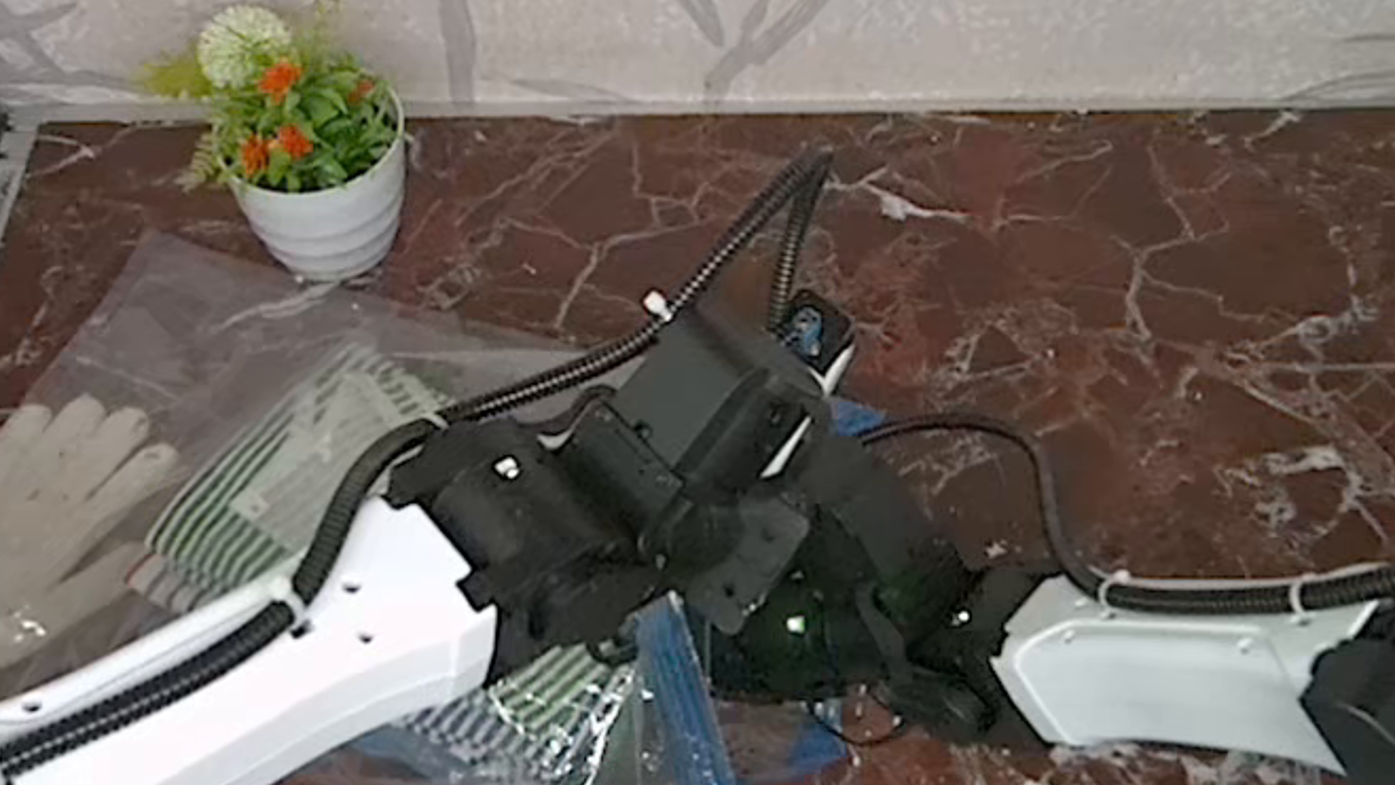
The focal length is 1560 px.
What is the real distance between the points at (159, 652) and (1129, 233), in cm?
86.3
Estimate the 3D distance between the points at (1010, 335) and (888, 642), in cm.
42.4
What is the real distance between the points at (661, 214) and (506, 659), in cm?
65.4
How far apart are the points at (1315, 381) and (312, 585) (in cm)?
80.0
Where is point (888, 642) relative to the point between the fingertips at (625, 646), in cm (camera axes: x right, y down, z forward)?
12.5, -4.4, -16.7
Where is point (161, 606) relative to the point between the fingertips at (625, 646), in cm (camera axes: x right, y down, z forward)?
-27.8, -1.4, 4.2
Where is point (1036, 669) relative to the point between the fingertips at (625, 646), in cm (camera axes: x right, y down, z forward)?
17.6, -5.1, -24.1
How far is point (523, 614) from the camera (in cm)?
53.0
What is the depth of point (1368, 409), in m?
1.064
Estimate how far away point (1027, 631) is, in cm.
66.6
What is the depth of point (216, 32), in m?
1.065
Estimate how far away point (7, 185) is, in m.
1.214
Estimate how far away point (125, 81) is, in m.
1.235
